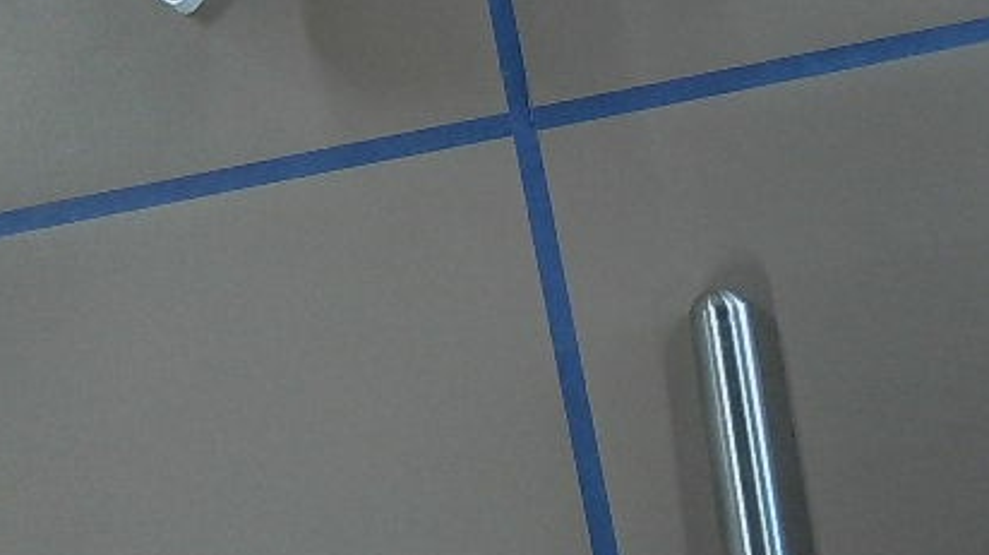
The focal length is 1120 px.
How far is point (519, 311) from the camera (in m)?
0.445
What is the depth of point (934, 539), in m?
0.429
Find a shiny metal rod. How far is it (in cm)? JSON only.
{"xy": [723, 320], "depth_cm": 42.5}
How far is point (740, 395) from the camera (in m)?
0.422
